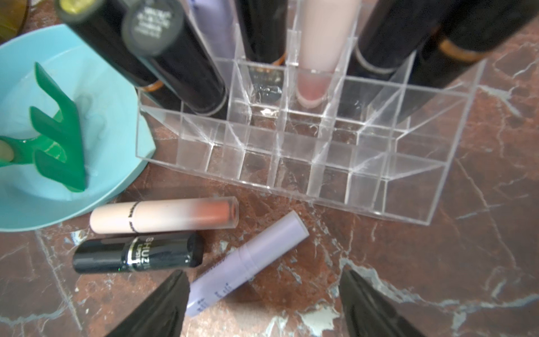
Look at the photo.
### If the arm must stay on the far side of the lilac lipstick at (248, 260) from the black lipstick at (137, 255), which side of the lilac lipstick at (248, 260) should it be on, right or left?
right

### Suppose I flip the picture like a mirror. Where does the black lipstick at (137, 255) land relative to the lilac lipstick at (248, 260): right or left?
right

